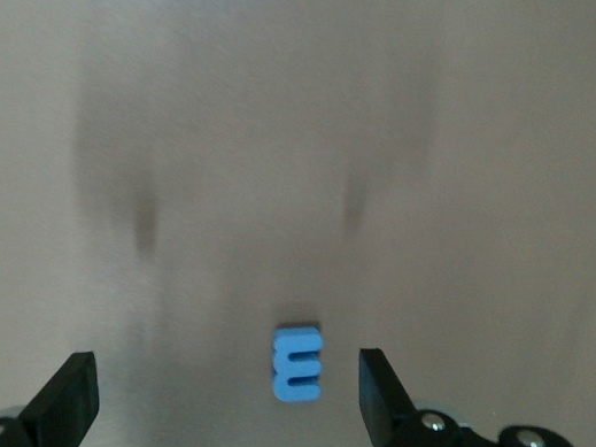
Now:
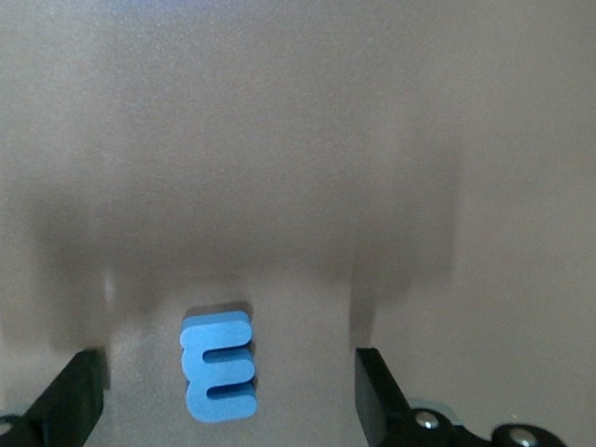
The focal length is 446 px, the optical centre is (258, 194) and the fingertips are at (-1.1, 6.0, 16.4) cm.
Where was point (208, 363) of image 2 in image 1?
[291, 361]
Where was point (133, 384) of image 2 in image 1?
[233, 369]
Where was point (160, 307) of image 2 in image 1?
[251, 317]
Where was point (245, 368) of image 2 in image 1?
[315, 366]
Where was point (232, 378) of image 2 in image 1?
[305, 372]
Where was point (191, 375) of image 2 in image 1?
[278, 368]
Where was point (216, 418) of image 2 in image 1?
[292, 399]
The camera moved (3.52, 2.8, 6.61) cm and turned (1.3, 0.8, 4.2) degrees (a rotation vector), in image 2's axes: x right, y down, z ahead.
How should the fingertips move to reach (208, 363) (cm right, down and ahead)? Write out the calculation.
Match in image 1: (291, 361)
Lens distortion: small
Without the rotation = (291, 361) rotated by (-1.3, -0.8, -4.2) degrees = (298, 370)
Parallax in x = 298 − 208 = 90 px
Pixels from centre = 298 − 258 = 40 px
Depth = (focal length × move right − pixels from centre × move ahead) / parallax = (446 × 3.52 − 40 × 6.61) / 90 = (1569.92 − 264.4) / 90 = 1305.52 / 90 = 14.5 cm
Right of the camera = (x − centre x) × depth / focal length = (208 − 258) × 14.5 / 446 = -1.6 cm
Down from the camera = (y − centre y) × depth / focal length = (363 − 194) × 14.5 / 446 = 5.5 cm
From the fingertips = (right, down, depth) − fingertips = (-1.6, 5.5, 14.5) − (-1.1, 6.0, 16.4) = (-0.5, -0.5, -1.9) cm
Is that point where the fingertips would close? yes
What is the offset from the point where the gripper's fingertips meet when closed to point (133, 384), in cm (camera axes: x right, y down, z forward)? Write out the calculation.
Match in image 1: (233, 369)
Lens distortion: small
Without the rotation = (233, 369) rotated by (-1.3, -0.8, -4.2) degrees = (240, 383)
Parallax in x = 240 − 133 = 107 px
Pixels from centre = 240 − 258 = -18 px
Depth = (focal length × move right − pixels from centre × move ahead) / parallax = (446 × 3.52 − (-18) × 6.61) / 107 = (1569.92 − (-118.98)) / 107 = 1688.9 / 107 = 15.8 cm
Right of the camera = (x − centre x) × depth / focal length = (133 − 258) × 15.8 / 446 = -4.4 cm
Down from the camera = (y − centre y) × depth / focal length = (384 − 194) × 15.8 / 446 = 6.7 cm
From the fingertips = (right, down, depth) − fingertips = (-4.4, 6.7, 15.8) − (-1.1, 6.0, 16.4) = (-3.3, 0.7, -0.6) cm
Is that point where the fingertips would close? maybe
